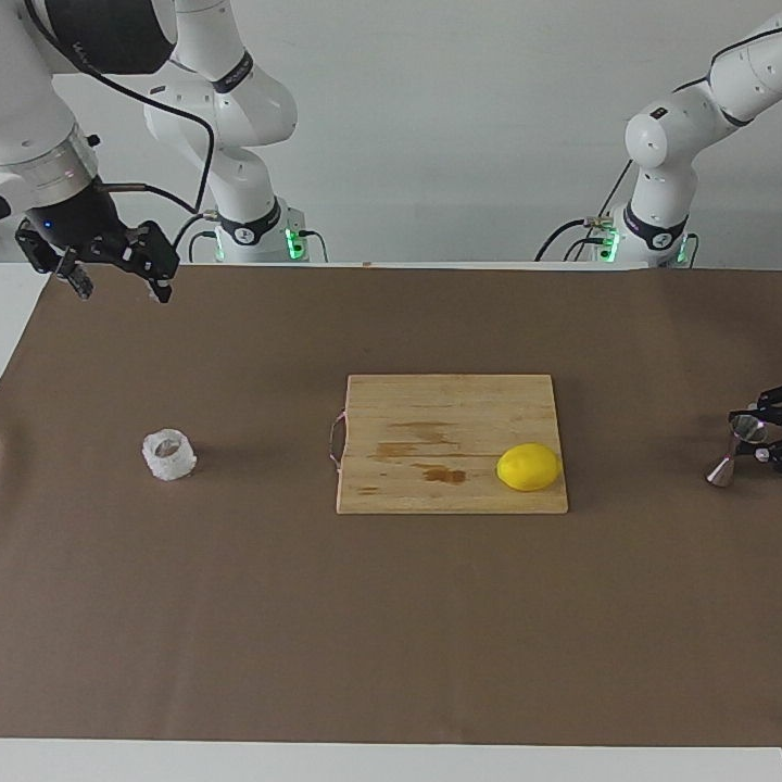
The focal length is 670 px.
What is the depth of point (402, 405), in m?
1.04
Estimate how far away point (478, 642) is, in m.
0.85
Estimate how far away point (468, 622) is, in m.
0.87
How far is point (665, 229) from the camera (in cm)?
128.9
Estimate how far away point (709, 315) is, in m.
1.18
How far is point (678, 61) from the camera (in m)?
1.58
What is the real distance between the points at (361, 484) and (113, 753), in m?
0.43
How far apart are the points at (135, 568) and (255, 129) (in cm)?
72.0
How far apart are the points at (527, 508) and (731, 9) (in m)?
1.27
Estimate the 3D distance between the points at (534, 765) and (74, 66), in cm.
84.8
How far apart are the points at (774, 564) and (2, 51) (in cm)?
101.5
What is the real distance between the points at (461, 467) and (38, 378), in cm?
70.4
